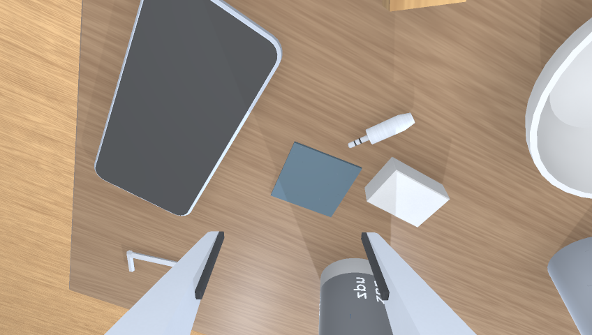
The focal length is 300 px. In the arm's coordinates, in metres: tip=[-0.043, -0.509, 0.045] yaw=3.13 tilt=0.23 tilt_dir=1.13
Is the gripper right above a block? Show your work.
Block: pixel (405, 192)
Where the gripper would land: (303, 159)
Error right in the picture ~ 0.069 m
Error up in the picture ~ -0.012 m
Picture right, in the arm's axes = (cos(yaw), sin(yaw)) = (cos(3.13), sin(3.13)) = (-1.000, 0.012)
Picture up, in the arm's axes = (-sin(yaw), cos(yaw)) = (-0.012, -1.000)
Move = error right * picture right + error up * picture up = 0.069 * (-1.000, 0.012) + (-0.012) * (-0.012, -1.000) = (-0.069, 0.013) m
Target = tip + move = (-0.043, -0.509) + (-0.069, 0.013) = (-0.112, -0.496) m
Distance to move = sqrt((-0.069)**2 + 0.013**2) = 0.070 m
Lined up (within 0.02 m)? 0.070 >= 0.02, so no
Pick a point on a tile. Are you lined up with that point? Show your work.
Tile: pixel (315, 179)
Where the gripper would land: (303, 159)
Error right in the picture ~ 0.009 m
Error up in the picture ~ -0.017 m
Picture right, in the arm's axes = (cos(yaw), sin(yaw)) = (cos(3.13), sin(3.13)) = (-1.000, 0.012)
Picture up, in the arm's axes = (-sin(yaw), cos(yaw)) = (-0.012, -1.000)
Move = error right * picture right + error up * picture up = 0.009 * (-1.000, 0.012) + (-0.017) * (-0.012, -1.000) = (-0.009, 0.017) m
Target = tip + move = (-0.043, -0.509) + (-0.009, 0.017) = (-0.052, -0.492) m
Distance to move = sqrt((-0.009)**2 + 0.017**2) = 0.019 m
Lined up (within 0.02 m)? 0.019 < 0.02, so yes
